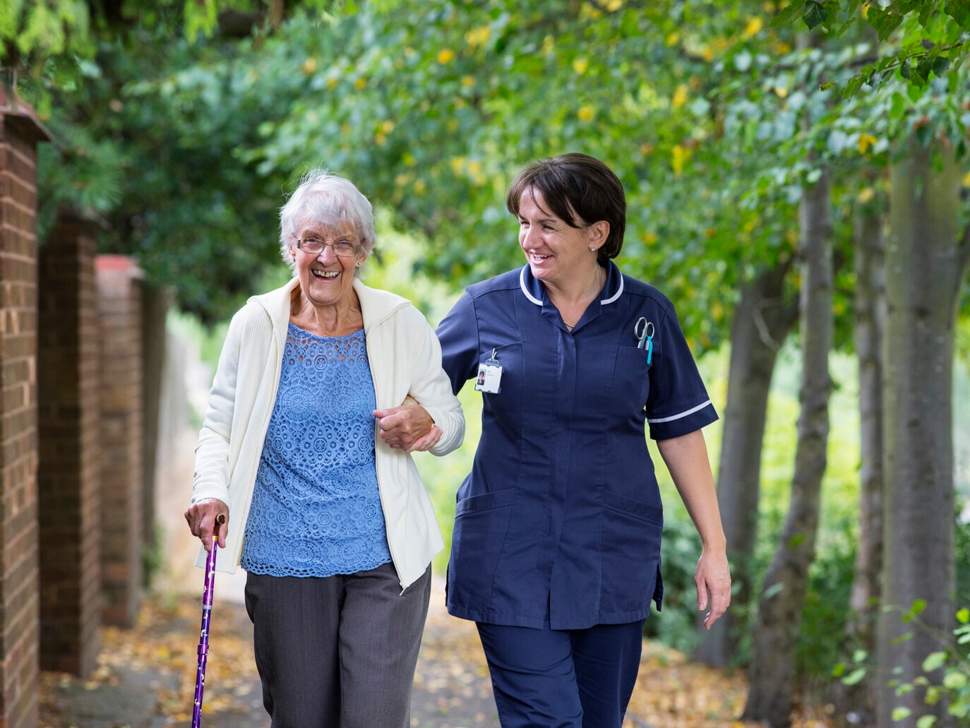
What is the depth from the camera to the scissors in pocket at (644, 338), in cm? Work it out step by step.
Opposite edges: (650, 321), (646, 364)
Actual size across the line of sight ≈ 12.0 cm
Size in pixels = √((650 - 646)² + (364 - 321)²) = 43 px
Focal length ≈ 2350 px
Distance from the camera = focal length × actual size / size in pixels = 2350 × 12.0 / 43 = 655.8 cm
